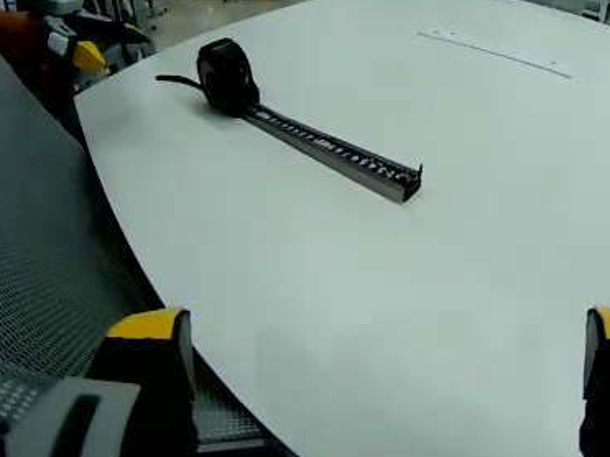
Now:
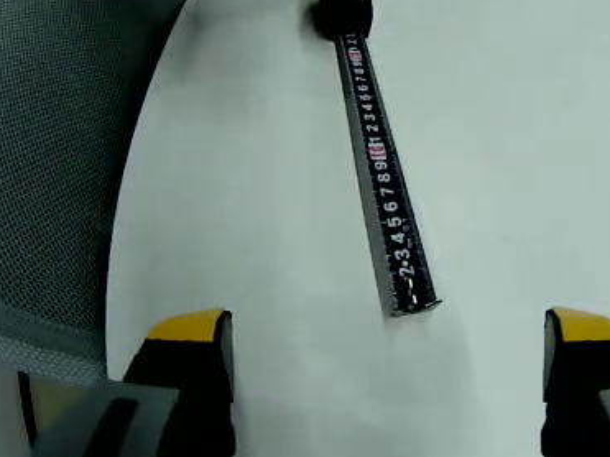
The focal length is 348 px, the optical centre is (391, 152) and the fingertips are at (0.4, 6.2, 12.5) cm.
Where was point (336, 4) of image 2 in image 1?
[228, 92]
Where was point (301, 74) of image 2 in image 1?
[232, 143]
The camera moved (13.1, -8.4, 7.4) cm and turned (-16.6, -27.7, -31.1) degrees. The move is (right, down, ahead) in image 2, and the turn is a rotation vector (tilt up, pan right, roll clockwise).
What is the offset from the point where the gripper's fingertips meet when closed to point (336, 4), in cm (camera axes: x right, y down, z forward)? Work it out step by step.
Same point in image 1: (228, 92)
Lens distortion: large, but it mostly cancels out here
Without the rotation = (228, 92) rotated by (16.6, 27.7, 31.1) degrees = (476, -45)
Disparity in x = 476 − 336 = 140 px
Pixels from centre = 476 − 391 = 85 px
Depth = (focal length × move right − pixels from centre × move ahead) ÷ disparity = (348 × 13.1 − 85 × 7.4) ÷ 140 = (4558.8 − 629) ÷ 140 = 3929.8 ÷ 140 = 28.1 cm
Right of the camera ≈ -4.8 cm
Down from the camera ≈ -12.9 cm
Offset = (right, down, depth) − fingertips = (-4.8, -12.9, 28.1) − (0.4, 6.2, 12.5) = (-5.2, -19.1, 15.6) cm
Would closing now pinch that exact spot? no
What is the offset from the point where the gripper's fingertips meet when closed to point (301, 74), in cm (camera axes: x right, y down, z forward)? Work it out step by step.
Same point in image 1: (232, 143)
Lens distortion: small
Without the rotation = (232, 143) rotated by (16.6, 27.7, 31.1) degrees = (453, 9)
Disparity in x = 453 − 301 = 152 px
Pixels from centre = 453 − 391 = 62 px
Depth = (focal length × move right − pixels from centre × move ahead) ÷ disparity = (348 × 13.1 − 62 × 7.4) ÷ 152 = (4558.8 − 458.8) ÷ 152 = 4100 ÷ 152 = 27.0 cm
Right of the camera ≈ -7.2 cm
Down from the camera ≈ -6.3 cm
Offset = (right, down, depth) − fingertips = (-7.2, -6.3, 27.0) − (0.4, 6.2, 12.5) = (-7.6, -12.5, 14.5) cm
Would closing now pinch that exact spot? no
